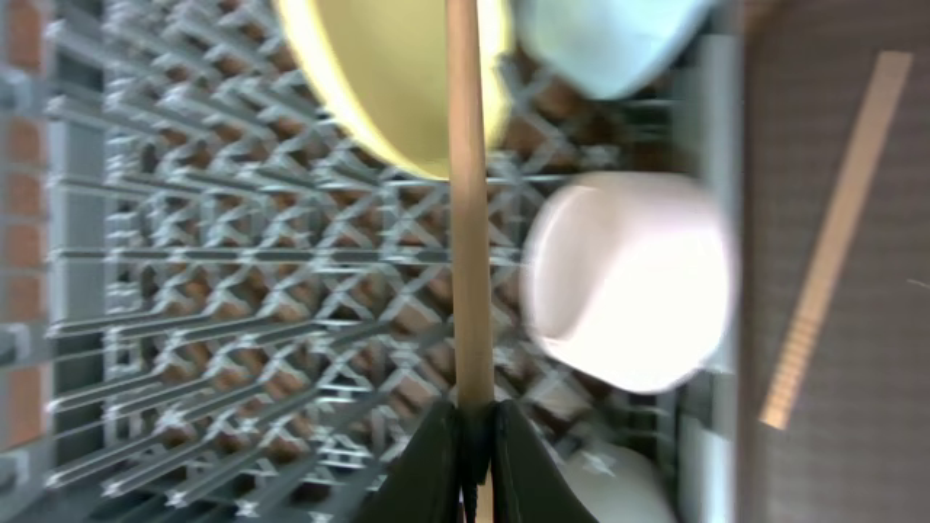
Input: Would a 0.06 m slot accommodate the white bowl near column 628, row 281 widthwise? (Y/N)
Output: N
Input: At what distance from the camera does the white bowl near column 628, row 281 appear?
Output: 0.204 m
